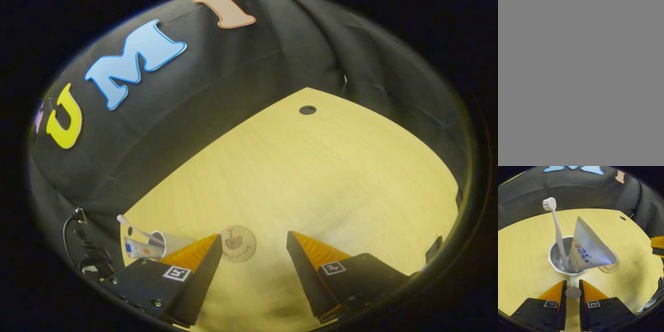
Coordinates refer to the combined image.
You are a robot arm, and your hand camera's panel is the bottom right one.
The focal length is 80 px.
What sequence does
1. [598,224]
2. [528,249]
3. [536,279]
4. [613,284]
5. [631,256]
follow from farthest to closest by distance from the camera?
[598,224], [631,256], [528,249], [613,284], [536,279]

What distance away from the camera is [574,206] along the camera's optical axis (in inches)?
17.92

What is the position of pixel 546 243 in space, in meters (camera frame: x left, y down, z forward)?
(0.121, -0.020, 0.239)

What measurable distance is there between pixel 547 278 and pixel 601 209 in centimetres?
58.0

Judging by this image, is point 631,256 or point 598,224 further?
point 598,224

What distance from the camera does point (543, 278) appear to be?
0.17 metres

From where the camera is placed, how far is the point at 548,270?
18.7 cm

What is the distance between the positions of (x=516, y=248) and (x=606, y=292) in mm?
362

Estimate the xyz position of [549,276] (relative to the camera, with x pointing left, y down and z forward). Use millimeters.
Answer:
(85, 86, 177)

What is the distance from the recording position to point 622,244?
29.3cm

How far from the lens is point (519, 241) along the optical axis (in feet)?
0.75

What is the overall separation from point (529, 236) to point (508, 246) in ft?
0.40

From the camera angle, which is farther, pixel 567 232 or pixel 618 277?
pixel 567 232

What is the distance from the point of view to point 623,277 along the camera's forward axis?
20.4 cm

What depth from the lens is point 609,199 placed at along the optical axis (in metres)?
0.48

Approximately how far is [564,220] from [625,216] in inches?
22.27

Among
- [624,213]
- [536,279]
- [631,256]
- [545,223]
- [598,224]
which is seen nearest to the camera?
[536,279]

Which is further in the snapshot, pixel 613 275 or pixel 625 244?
pixel 625 244

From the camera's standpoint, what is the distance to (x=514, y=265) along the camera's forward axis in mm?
167

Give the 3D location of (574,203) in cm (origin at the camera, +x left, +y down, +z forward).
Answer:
(3.3, -37.1, 42.7)

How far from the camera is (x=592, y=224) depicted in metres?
0.34

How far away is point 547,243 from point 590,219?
264 mm
